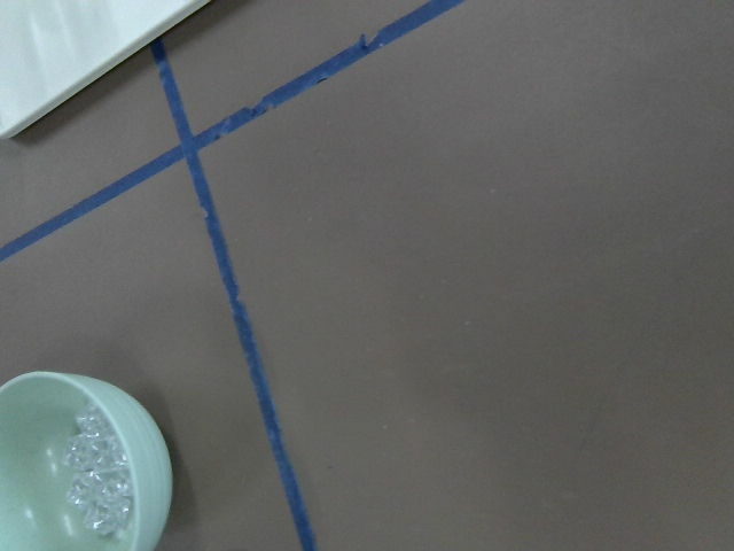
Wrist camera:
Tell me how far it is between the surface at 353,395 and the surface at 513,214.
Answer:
About 129 mm
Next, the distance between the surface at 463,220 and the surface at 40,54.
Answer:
About 340 mm
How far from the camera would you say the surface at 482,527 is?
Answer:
About 266 mm
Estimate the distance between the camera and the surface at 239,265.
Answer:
About 323 mm
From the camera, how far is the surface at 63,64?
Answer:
About 379 mm
